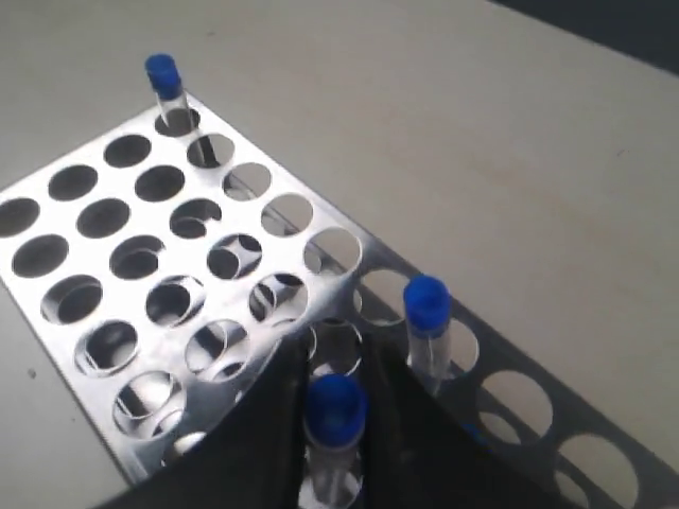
The camera depth at point 219,427 is 78 mm.
The 3D distance between the back-row tube at 427,308 and the corner tube at 162,77 comes to 143 mm.
The corner tube at 162,77 sits 210 mm from the camera.
Of the two, the back-row tube at 427,308 and the rack at 115,183, the one nearest the camera is the back-row tube.
Looking through the camera, point 630,366 is about 253 mm away.
The range offset of point 502,269 beyond point 380,355 is 188 mm.
Between point 538,230 and point 672,111, the object deeper in the scene is point 672,111.
Measured in 3D, the distance from the rack at 115,183 to point 630,366 is 252 mm.
